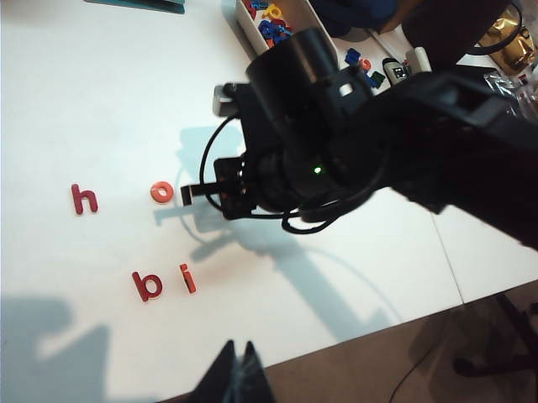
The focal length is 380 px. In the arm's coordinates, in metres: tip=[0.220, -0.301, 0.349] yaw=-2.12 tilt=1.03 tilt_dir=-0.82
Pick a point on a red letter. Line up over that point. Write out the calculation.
Red letter: pixel (146, 294)
Going straight down, the gripper lands at: (121, 383)
Gap right in the image ≈ 0.007 m
Gap up in the image ≈ 0.082 m
Image right, in the arm's axes = (cos(yaw), sin(yaw)) = (cos(-2.12), sin(-2.12)) = (-0.522, -0.853)
Image up, in the arm's axes = (-sin(yaw), cos(yaw)) = (0.853, -0.522)
Move = gap right × image right + gap up × image up = 0.007 × (-0.522, -0.853) + 0.082 × (0.853, -0.522) = (0.066, -0.049) m
New position = tip + move = (0.220, -0.301) + (0.066, -0.049) = (0.286, -0.350) m
Distance to move = √(0.066² + (-0.049)²) = 0.082 m
Lined up already (within 0.02 m)? 0.082 ≥ 0.02, so no
